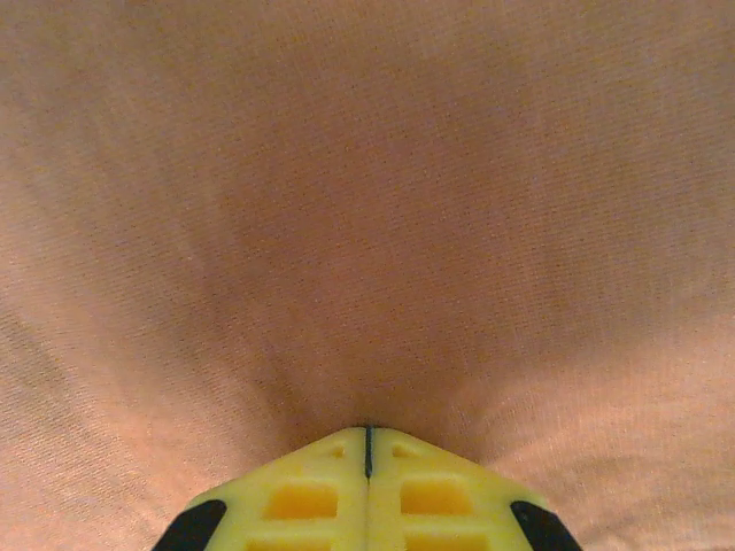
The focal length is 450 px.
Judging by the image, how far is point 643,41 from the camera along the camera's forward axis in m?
0.061

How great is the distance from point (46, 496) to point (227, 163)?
3.70 inches

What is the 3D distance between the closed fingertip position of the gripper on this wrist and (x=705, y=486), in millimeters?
73

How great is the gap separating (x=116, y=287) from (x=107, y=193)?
1.7cm

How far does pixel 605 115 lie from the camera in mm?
65

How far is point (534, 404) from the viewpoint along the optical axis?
8.9 cm

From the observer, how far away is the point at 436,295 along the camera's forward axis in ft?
0.258

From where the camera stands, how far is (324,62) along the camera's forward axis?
63 mm

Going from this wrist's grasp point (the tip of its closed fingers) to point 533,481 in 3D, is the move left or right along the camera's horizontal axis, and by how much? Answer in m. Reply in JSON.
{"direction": "right", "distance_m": 0.036}

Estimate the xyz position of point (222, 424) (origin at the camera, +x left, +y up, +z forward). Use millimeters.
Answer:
(30, -30, 93)

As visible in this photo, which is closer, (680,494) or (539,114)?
(539,114)

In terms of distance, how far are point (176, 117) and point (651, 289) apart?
0.082 m

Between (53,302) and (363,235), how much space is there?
0.058m

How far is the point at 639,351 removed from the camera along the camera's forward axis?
82mm

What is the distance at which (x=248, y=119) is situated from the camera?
0.067m

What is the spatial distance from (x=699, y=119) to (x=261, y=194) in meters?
0.066

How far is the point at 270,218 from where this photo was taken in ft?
0.240

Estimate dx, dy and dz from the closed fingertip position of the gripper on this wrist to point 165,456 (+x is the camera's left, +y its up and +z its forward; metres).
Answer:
(0.045, -0.003, 0.004)

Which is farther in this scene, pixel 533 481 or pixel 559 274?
pixel 533 481

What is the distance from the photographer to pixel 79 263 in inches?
3.07

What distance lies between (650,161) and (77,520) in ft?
0.467

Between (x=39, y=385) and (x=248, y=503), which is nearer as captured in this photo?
(x=248, y=503)

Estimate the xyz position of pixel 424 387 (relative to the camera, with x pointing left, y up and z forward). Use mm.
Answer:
(-11, -21, 87)

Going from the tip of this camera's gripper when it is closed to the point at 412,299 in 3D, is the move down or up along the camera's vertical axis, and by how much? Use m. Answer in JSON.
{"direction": "up", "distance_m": 0.032}

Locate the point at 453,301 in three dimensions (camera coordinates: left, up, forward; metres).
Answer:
(-0.015, -0.004, 0.079)
